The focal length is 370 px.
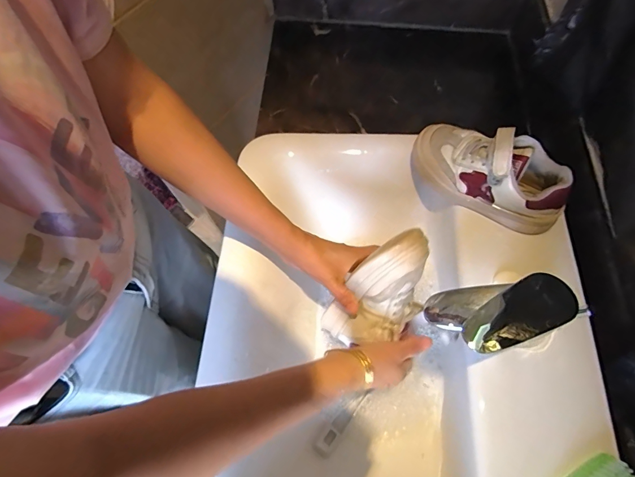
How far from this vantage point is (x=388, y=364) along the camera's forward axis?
367 millimetres

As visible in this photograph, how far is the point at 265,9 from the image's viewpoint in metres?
0.783

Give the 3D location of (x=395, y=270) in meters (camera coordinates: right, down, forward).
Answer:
(0.076, 0.032, 0.359)

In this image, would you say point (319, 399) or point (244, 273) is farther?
point (244, 273)

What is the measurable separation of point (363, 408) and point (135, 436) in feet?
1.025

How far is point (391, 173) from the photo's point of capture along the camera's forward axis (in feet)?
1.795

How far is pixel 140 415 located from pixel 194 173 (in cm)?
21.1

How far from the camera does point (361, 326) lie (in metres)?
0.421

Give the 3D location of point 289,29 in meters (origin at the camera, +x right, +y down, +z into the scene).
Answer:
(-0.061, -0.455, 0.799)

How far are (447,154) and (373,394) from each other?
32.9 centimetres

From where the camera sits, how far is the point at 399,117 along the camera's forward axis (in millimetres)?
682

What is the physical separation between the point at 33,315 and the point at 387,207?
48.5 cm

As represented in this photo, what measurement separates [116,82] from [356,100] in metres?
0.510

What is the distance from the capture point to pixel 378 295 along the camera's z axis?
1.247 feet

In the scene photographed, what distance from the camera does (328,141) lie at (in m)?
0.544

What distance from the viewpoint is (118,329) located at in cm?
37.2

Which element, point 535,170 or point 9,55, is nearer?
point 9,55

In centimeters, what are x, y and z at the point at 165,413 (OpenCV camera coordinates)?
(-11.1, 12.8, 26.8)

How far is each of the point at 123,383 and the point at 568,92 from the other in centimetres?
69.2

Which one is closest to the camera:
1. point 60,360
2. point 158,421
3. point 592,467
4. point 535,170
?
point 158,421

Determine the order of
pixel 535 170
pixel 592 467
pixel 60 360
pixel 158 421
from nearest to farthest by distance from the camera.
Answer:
1. pixel 158 421
2. pixel 60 360
3. pixel 592 467
4. pixel 535 170

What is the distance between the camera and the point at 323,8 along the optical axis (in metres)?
0.769

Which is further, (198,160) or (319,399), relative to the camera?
(198,160)
